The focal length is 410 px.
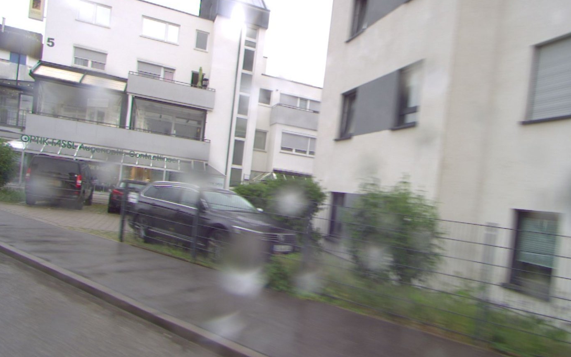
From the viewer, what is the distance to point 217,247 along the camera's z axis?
25.7 ft

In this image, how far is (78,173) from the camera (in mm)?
16825

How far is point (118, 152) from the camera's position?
1053 inches

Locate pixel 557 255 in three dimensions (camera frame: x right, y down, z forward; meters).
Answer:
(4.51, 1.21, 6.30)

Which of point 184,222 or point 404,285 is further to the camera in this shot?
point 184,222

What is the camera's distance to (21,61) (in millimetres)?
48612

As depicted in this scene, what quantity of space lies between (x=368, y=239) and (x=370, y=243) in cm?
13

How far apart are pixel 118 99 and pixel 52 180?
1425cm

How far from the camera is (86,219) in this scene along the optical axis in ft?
48.1

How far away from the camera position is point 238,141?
98.9 feet

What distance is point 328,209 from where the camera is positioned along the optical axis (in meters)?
12.2

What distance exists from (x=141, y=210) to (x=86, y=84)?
21.4 metres

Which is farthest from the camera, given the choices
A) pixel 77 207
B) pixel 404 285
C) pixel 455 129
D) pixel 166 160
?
pixel 166 160

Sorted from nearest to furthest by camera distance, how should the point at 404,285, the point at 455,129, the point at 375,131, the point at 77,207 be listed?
the point at 404,285
the point at 455,129
the point at 375,131
the point at 77,207

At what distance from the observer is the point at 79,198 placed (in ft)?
55.3

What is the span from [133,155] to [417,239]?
24.9 metres

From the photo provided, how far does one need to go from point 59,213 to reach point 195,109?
14247mm

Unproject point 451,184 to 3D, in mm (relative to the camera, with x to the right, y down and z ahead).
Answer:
(3188, 102, 7569)

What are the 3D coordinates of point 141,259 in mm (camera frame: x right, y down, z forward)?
(-2518, 1391, 7385)

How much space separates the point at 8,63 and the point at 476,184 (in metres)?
53.8

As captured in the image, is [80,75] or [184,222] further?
[80,75]

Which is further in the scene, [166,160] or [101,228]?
[166,160]

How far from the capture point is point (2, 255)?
24.0 feet
